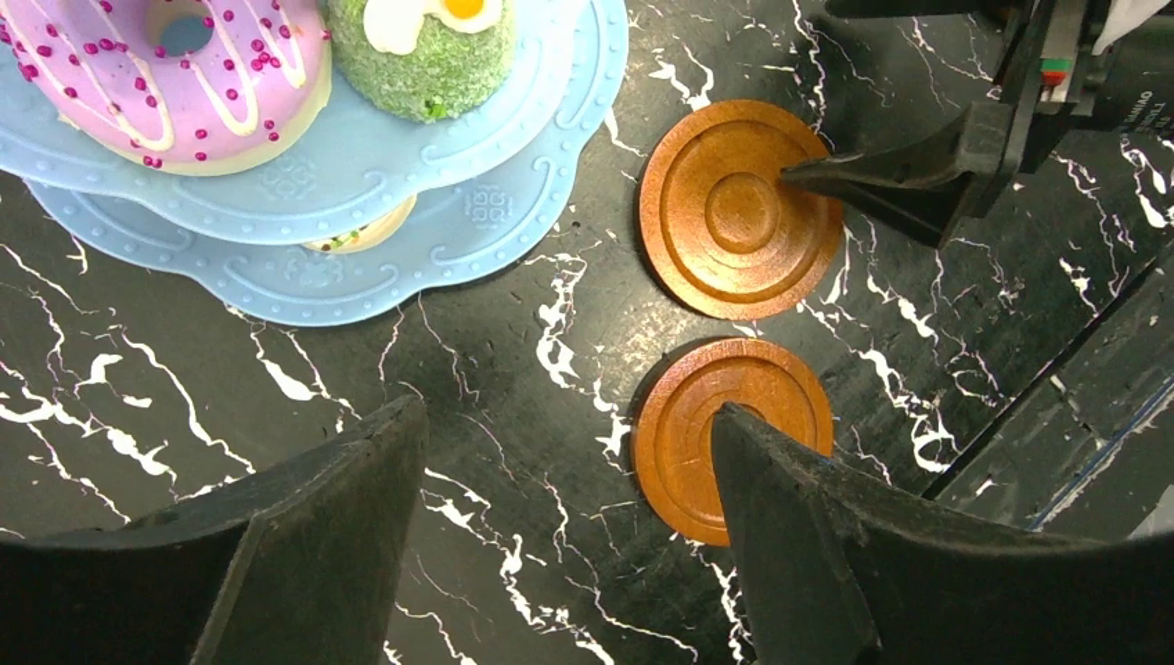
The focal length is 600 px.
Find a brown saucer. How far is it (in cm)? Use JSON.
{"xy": [744, 234], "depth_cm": 30.6}
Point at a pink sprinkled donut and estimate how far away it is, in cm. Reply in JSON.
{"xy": [201, 111], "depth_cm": 14.0}
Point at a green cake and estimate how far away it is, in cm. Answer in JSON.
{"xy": [429, 83], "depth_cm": 16.4}
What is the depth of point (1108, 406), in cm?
36.5
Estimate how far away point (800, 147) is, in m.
0.304
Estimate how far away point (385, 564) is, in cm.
11.9
